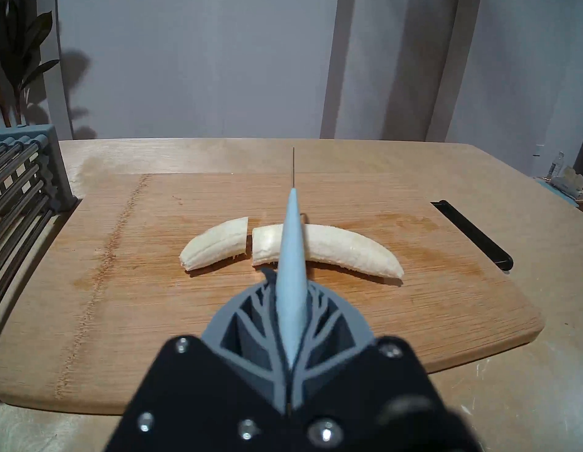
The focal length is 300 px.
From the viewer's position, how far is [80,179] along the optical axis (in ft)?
1.135

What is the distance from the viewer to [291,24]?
120.1cm

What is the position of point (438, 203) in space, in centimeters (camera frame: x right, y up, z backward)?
(17.8, 2.6, -35.0)

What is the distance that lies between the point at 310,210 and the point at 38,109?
1.506 meters

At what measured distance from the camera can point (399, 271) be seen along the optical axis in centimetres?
21.7

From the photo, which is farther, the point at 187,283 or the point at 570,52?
the point at 570,52

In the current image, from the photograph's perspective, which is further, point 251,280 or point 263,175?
point 263,175

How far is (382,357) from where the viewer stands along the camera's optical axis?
0.246 feet

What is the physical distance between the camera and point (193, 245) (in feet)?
0.690

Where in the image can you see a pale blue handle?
(291, 272)

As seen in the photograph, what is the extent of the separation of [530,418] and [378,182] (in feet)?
0.923

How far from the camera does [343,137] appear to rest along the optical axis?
1754 mm

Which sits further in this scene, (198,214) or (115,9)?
(115,9)

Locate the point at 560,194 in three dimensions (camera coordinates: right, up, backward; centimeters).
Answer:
(148.0, 15.5, -142.1)

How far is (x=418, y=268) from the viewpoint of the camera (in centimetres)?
24.1

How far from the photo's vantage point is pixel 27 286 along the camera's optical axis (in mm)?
184

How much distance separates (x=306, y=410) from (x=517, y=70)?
2201 millimetres

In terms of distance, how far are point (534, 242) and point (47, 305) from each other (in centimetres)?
47.0
